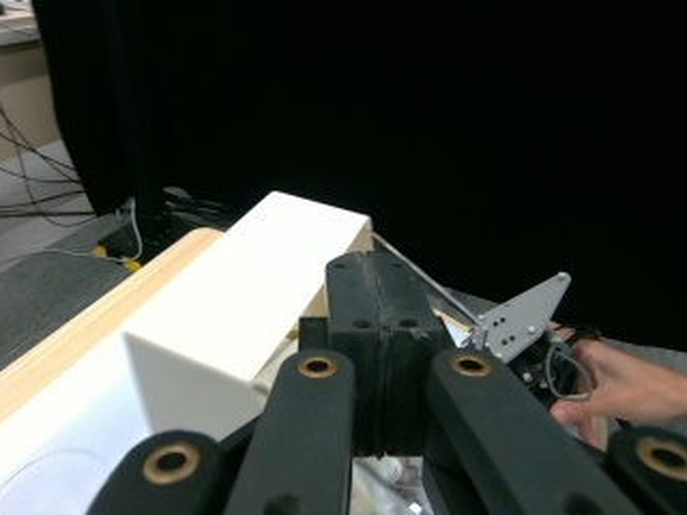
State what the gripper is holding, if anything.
Nothing; its fingers look closed together
Determine whether pixel [127, 194] or the spot seen at [241, 284] is closer to the camera.
the spot seen at [241, 284]
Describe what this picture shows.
A black gripper points toward a white box-like object on a table with a light wood edge, while a person's hand holds a device with a metal plate on the right, in front of a black backdrop.
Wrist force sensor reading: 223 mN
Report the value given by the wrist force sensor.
223 mN
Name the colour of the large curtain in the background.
Black
